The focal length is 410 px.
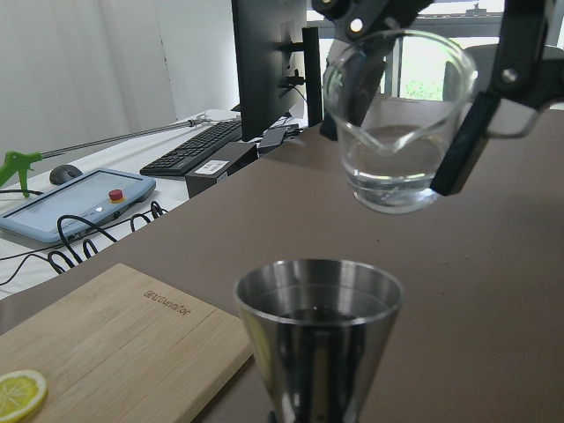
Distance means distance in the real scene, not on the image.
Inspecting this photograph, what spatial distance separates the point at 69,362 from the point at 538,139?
36.84 inches

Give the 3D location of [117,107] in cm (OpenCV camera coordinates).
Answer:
(-96.4, -62.0, 239.7)

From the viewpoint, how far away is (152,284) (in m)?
0.495

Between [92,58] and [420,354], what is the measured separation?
2.403 m

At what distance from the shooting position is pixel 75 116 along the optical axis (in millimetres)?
2444

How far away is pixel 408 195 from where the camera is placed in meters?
0.156

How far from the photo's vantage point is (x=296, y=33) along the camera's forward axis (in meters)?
1.078

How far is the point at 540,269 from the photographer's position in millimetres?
493

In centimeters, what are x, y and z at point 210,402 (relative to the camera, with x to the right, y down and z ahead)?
(-6.4, 16.8, 36.5)

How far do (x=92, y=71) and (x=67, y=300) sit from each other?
217.7 cm

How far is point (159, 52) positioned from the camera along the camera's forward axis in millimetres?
2152

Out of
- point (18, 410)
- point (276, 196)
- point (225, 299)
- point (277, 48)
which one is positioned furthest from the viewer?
point (277, 48)

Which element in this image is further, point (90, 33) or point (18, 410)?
point (90, 33)

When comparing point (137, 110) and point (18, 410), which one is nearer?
point (18, 410)

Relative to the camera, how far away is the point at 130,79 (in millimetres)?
2308

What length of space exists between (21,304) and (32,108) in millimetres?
2165

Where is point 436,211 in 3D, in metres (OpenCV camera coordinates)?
(0.238, -0.004, 0.633)

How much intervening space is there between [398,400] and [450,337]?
0.097m

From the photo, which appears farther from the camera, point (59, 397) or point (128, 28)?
point (128, 28)

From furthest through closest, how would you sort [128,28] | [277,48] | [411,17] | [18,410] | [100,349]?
[128,28], [277,48], [100,349], [18,410], [411,17]

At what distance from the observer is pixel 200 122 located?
1.480 m

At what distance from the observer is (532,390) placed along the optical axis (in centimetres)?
35.2

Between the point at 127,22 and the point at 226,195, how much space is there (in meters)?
1.854
